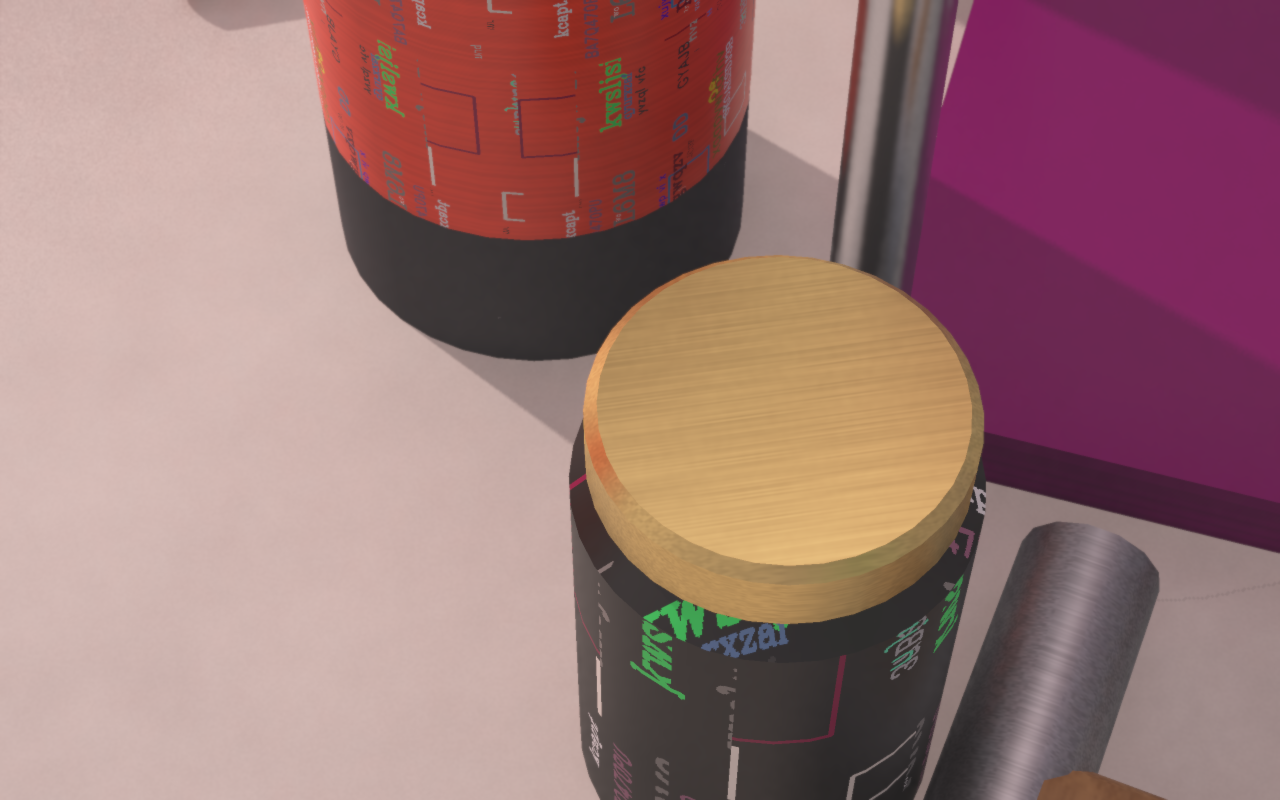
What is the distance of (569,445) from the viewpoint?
0.459 meters

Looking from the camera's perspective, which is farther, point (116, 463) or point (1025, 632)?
point (116, 463)

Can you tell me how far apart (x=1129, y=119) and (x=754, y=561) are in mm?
209

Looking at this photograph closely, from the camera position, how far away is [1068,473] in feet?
1.456

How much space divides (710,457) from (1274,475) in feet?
0.510

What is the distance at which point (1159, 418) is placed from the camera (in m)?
0.443

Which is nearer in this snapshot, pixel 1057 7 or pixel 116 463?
pixel 116 463

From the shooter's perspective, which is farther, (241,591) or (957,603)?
(241,591)

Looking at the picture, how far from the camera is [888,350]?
33.8 centimetres

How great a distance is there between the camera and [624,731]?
0.372m

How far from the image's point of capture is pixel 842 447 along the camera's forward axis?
32.8 centimetres

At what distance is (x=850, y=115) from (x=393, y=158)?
0.100m

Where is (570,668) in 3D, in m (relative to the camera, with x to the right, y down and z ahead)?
(-0.013, 0.051, 0.430)

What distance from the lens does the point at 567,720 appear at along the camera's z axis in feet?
1.390

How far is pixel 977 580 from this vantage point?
0.441m

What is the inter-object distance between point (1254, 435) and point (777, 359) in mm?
144

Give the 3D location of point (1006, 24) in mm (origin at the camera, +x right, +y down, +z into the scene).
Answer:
(81, -83, 504)

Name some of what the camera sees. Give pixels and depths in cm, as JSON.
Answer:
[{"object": "jar", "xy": [771, 536], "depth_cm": 31.9}]
